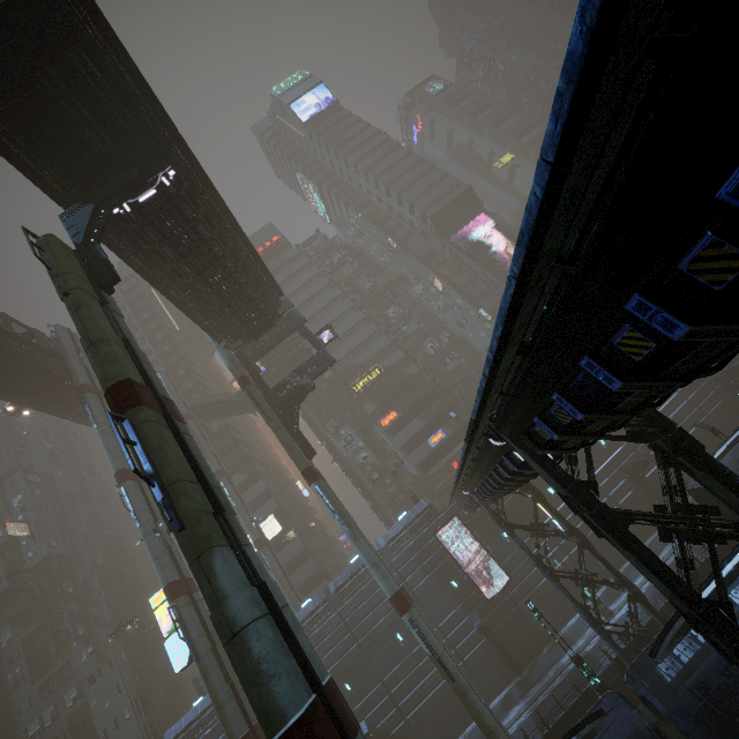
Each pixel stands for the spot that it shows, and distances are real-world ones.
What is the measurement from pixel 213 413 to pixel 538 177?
53241 mm

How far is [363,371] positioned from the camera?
5166 cm

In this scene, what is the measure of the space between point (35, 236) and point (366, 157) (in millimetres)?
64480

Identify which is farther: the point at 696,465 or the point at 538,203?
the point at 696,465

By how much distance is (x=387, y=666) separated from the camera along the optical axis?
97.8 ft

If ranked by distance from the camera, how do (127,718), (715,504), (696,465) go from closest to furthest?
1. (696,465)
2. (715,504)
3. (127,718)

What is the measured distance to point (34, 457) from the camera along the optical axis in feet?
198

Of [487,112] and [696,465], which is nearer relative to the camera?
[696,465]

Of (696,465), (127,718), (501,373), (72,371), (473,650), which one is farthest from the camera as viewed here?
(127,718)

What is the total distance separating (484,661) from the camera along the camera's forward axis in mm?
28906

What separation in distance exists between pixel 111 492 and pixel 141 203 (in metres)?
73.4

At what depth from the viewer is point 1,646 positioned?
49344 mm

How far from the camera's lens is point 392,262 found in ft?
203

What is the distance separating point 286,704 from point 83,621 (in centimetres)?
6073

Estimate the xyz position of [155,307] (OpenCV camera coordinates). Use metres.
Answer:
(-39.49, -11.39, 68.12)

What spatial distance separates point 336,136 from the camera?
70750mm

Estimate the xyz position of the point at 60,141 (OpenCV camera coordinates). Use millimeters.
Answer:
(-11416, -8428, 13656)

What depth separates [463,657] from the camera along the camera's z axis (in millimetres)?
29078

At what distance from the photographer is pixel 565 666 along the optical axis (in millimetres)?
24094

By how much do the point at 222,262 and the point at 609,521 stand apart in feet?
65.3

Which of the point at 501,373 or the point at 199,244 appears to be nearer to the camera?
the point at 501,373

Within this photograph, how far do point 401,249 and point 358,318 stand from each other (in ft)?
53.4

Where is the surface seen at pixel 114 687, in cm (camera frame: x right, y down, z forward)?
(-3101, 3874, 4500)
